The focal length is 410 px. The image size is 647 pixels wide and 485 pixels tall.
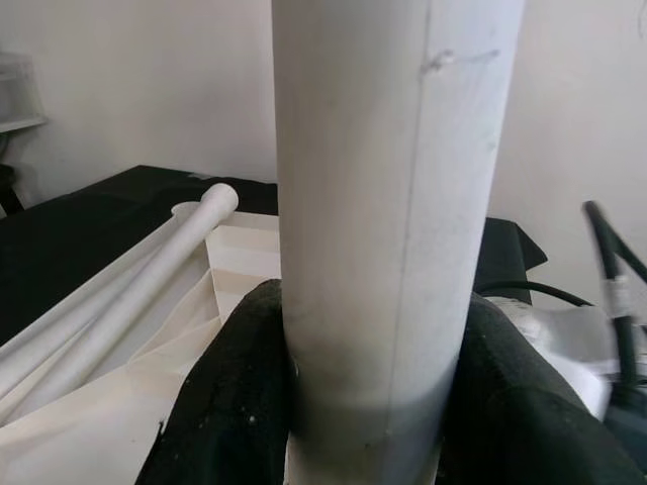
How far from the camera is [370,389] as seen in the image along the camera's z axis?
62 millimetres

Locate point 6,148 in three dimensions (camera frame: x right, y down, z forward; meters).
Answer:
(-0.702, -0.209, 0.884)

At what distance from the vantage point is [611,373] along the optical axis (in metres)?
0.160

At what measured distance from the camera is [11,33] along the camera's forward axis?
2.583ft

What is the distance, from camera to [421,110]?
49 millimetres

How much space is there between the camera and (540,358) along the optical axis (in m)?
0.064

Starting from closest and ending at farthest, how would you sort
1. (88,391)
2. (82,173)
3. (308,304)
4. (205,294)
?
1. (308,304)
2. (88,391)
3. (205,294)
4. (82,173)

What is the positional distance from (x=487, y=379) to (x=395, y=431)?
0.017 metres

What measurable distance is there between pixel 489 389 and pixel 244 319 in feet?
0.138

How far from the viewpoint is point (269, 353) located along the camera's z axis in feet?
0.220

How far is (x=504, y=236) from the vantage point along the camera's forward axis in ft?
2.020

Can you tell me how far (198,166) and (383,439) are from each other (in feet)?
2.690

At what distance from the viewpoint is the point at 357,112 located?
0.050m

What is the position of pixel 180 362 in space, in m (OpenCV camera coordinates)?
(-0.130, 0.106, 0.361)

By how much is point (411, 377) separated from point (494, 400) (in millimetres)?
12

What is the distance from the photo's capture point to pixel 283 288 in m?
0.066

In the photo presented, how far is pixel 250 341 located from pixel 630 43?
2.253 feet

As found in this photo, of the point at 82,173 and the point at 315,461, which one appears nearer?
the point at 315,461

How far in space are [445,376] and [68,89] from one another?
96.7cm

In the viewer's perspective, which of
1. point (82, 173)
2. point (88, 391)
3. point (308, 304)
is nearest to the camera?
point (308, 304)

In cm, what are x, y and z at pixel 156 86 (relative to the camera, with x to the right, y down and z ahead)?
(-32.3, -29.7, 76.7)

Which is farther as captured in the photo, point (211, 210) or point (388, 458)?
point (211, 210)

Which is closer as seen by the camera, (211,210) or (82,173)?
(211,210)
